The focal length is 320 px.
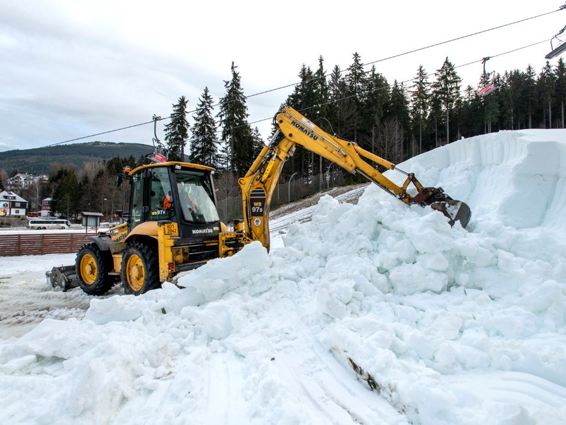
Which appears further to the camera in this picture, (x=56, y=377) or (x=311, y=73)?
(x=311, y=73)

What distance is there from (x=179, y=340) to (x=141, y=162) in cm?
6468

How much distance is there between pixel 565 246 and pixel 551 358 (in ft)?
6.78

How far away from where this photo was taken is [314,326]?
12.8 feet

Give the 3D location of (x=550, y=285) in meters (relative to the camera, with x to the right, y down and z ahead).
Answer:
(2.77, 0.76, 3.32)

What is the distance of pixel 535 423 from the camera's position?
2059 mm

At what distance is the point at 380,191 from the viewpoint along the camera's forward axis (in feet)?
23.7

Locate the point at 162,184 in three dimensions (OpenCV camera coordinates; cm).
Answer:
(-246, -57, 664)

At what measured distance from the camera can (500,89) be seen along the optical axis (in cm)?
4652

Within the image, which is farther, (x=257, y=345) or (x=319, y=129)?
(x=319, y=129)

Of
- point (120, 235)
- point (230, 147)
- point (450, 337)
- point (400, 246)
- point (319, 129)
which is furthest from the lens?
point (230, 147)

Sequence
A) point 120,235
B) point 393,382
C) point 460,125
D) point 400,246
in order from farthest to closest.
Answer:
point 460,125 → point 120,235 → point 400,246 → point 393,382

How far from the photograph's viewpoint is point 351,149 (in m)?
6.29

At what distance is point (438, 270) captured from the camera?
424 centimetres

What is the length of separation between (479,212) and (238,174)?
31968 millimetres

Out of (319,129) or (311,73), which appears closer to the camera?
(319,129)

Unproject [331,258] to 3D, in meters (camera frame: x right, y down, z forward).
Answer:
(0.79, 0.75, 5.27)

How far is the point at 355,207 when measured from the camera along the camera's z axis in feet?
19.8

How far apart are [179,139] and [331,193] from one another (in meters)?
21.1

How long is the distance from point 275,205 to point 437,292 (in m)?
25.1

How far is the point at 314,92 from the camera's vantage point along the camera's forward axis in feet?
115

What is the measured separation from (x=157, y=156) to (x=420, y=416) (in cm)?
867

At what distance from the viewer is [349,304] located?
3970 mm
